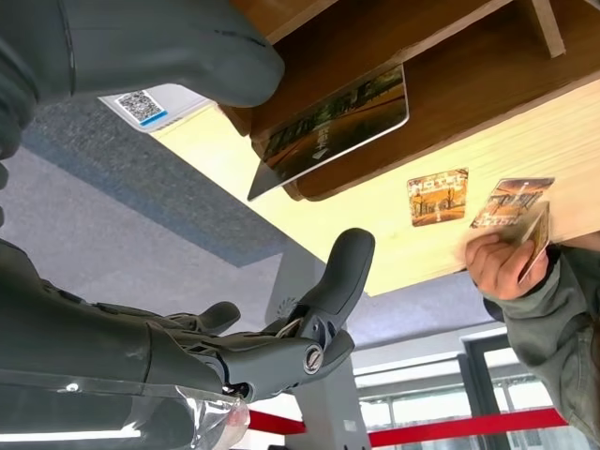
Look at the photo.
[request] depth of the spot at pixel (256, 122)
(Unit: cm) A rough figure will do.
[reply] 17 cm
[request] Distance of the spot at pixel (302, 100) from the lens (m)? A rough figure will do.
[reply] 0.16 m
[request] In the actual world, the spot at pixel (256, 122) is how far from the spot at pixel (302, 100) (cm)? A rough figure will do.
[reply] 2 cm
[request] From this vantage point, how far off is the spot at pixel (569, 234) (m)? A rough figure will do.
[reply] 0.53 m
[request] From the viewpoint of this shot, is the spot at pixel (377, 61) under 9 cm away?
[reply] no
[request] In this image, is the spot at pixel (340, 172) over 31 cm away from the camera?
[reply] no
